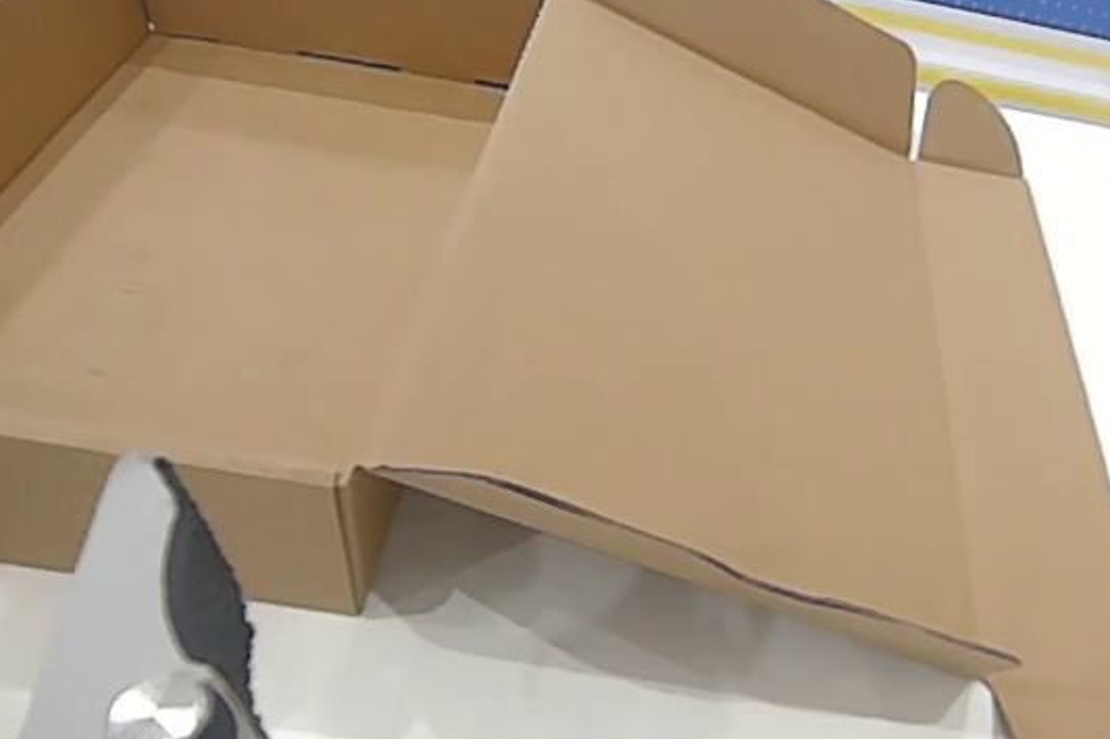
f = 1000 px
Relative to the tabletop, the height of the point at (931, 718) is 0.0 centimetres.
